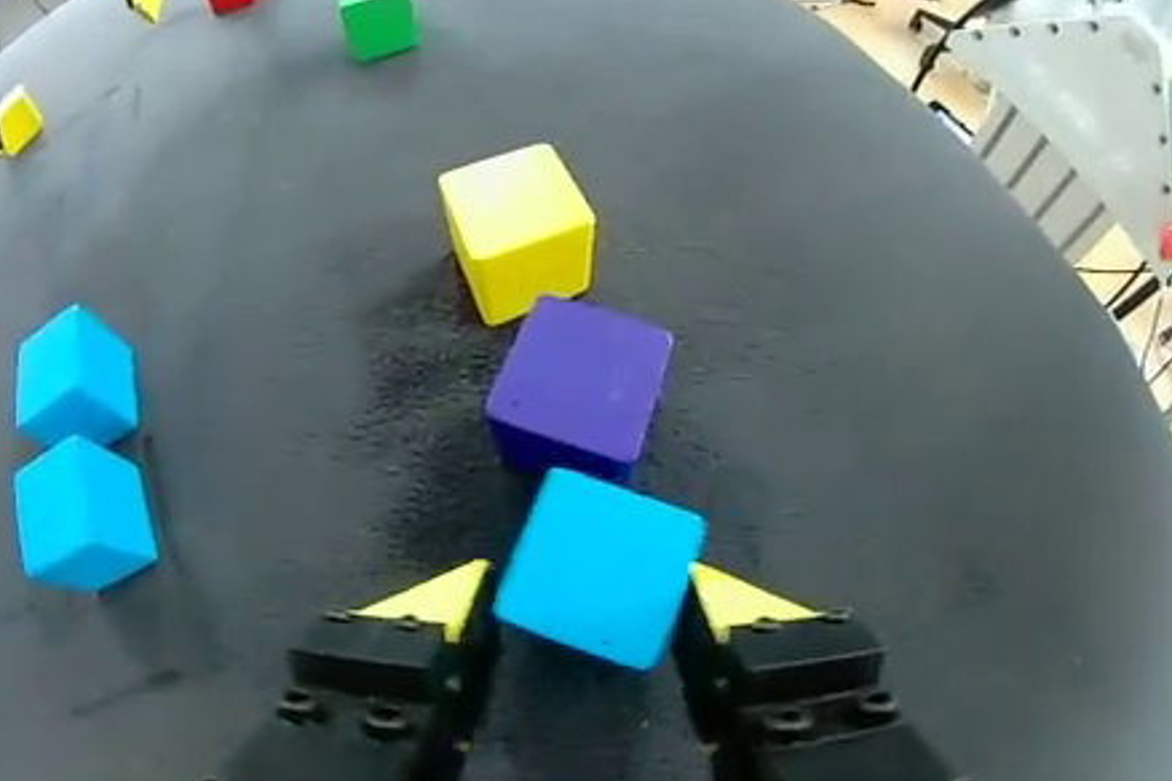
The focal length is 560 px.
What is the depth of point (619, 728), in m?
0.105
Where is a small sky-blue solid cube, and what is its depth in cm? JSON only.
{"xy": [600, 565], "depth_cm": 9.2}
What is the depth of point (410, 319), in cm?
14.9
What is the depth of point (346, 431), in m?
0.134
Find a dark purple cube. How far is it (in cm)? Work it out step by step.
Position in the image: (584, 386)
Endpoints: (500, 368), (650, 418)
Size in the image = sqrt((650 - 500)^2 + (418 - 368)^2) = 158 px
Real size: about 3.1 cm
Distance = focal length * real size / size in the image = 560 * 3.1 / 158 = 11.0 cm
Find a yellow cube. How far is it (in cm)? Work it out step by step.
Position in the image: (520, 228)
Endpoints: (457, 256), (589, 204)
Size in the image = sqrt((589 - 457)^2 + (256 - 204)^2) = 142 px
Real size: about 3.3 cm
Distance = focal length * real size / size in the image = 560 * 3.3 / 142 = 13.0 cm
